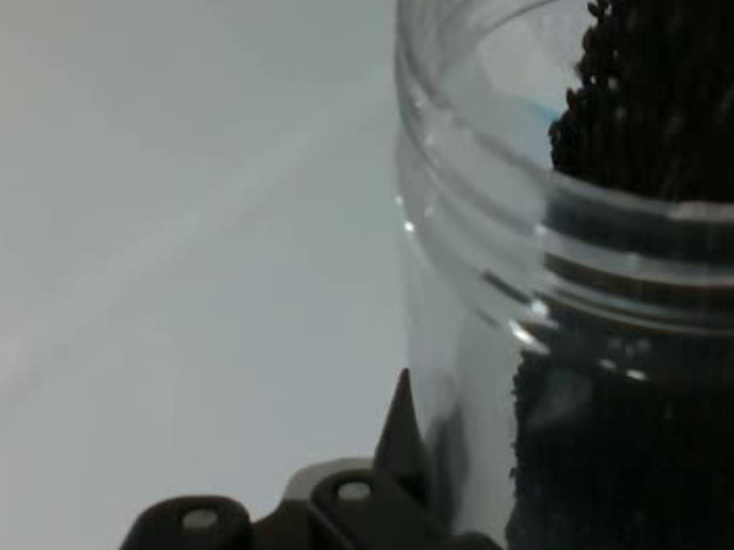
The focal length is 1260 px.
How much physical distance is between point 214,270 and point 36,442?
18.8 cm

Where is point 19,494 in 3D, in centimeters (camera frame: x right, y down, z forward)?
(-23.0, 14.6, 85.4)

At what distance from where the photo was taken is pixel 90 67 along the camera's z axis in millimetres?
880

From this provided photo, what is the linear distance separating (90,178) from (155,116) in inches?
2.64

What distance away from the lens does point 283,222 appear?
101.0 centimetres

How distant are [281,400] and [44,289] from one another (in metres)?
0.196

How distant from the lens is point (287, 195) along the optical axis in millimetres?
1025

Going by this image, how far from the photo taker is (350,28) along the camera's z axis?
1035 millimetres

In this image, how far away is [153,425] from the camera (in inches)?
34.88

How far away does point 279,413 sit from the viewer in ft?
2.861

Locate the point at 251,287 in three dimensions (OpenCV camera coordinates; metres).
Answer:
(-0.088, 0.010, 0.967)

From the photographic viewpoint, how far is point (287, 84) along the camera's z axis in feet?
3.353

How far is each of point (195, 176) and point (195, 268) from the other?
73mm

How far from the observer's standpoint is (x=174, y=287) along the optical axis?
0.967 m

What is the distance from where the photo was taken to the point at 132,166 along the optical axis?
0.944m

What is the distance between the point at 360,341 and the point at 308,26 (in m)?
0.272

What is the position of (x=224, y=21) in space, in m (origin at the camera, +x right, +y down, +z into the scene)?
(-0.106, -0.189, 0.947)

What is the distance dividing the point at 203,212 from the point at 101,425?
7.64 inches
